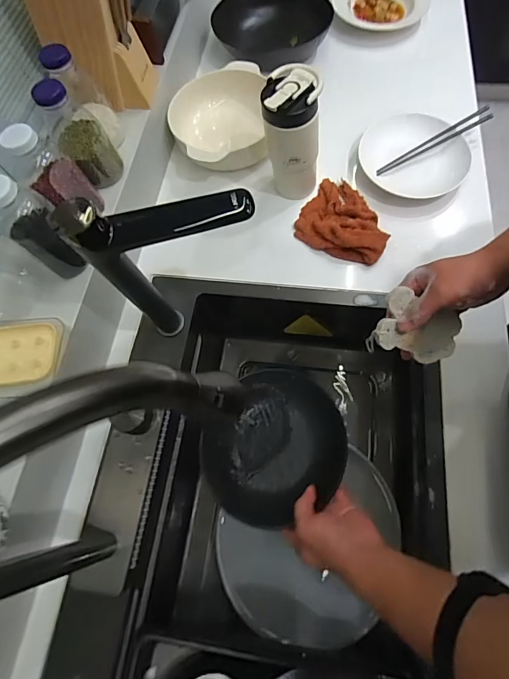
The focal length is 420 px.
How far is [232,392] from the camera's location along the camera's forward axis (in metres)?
0.629

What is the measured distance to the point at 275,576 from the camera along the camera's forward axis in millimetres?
754

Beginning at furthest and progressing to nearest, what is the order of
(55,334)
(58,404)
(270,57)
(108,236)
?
(270,57), (55,334), (108,236), (58,404)

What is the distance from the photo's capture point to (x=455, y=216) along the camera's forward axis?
2.189 ft

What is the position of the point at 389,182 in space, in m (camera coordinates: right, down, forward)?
(0.246, -0.287, 0.697)

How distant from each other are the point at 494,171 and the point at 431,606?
6.809 feet

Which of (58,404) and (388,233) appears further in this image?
(388,233)

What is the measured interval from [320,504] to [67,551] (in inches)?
10.88

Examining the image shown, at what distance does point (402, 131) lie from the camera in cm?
69.2

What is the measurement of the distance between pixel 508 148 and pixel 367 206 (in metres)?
1.652

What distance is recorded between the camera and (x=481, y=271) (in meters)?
0.406

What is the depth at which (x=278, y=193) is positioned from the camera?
71.3 cm

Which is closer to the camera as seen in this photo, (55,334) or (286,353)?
(55,334)

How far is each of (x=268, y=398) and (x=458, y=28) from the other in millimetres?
981

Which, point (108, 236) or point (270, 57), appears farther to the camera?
point (270, 57)

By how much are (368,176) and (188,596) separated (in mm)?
765

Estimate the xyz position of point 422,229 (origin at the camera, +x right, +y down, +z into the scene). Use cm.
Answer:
(29.2, -19.3, 67.5)

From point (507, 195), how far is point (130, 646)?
2.256 metres

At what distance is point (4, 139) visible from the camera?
0.467 m

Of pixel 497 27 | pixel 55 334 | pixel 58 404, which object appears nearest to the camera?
pixel 58 404

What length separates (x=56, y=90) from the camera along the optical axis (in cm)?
49.3

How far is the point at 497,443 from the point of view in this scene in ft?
1.834

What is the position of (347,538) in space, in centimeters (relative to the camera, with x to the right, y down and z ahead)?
(10.5, 20.8, 50.4)
